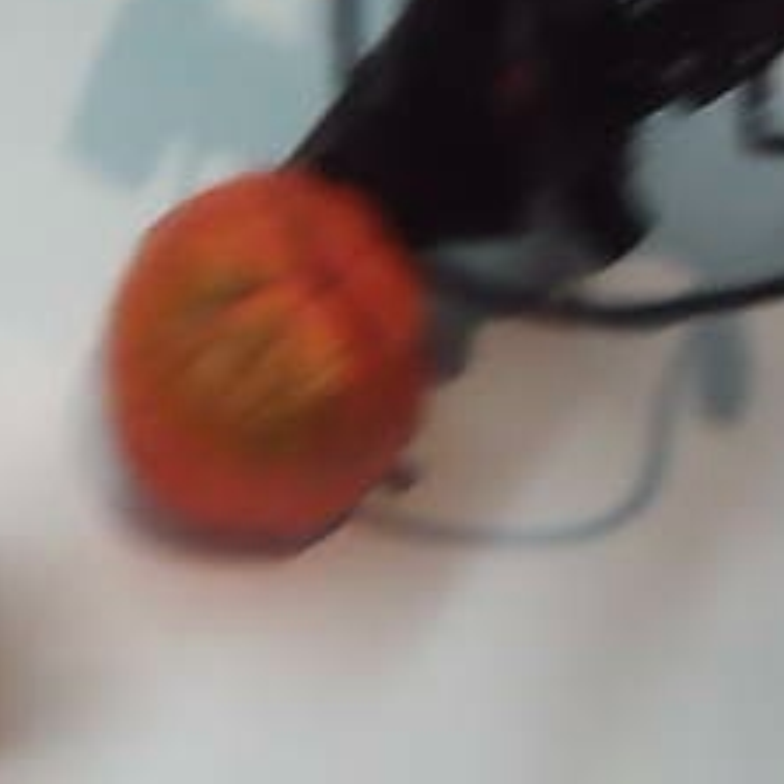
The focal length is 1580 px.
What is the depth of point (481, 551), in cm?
37.7
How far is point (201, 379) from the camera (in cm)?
31.9
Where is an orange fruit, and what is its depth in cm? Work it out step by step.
Location: (264, 348)
Edge pixels: (266, 173), (266, 537)
Size in the image = 537 - 173 = 364 px
Physical size ~ 7.6 cm
Distance = focal length * physical size / size in the image = 1580 * 7.6 / 364 = 33.0 cm
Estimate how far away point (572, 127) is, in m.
0.299
